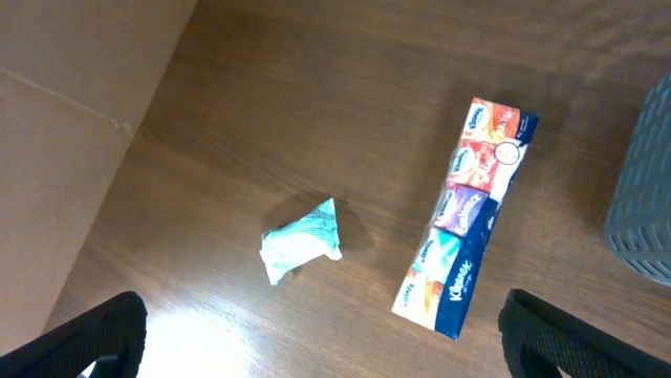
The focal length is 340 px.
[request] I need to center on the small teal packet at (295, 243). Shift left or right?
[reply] left
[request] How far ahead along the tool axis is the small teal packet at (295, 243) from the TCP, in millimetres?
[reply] 293 millimetres
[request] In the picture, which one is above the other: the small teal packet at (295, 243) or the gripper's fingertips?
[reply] the small teal packet at (295, 243)
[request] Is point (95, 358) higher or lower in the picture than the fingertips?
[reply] lower
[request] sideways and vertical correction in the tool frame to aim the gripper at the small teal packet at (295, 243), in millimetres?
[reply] left 53 millimetres; down 182 millimetres
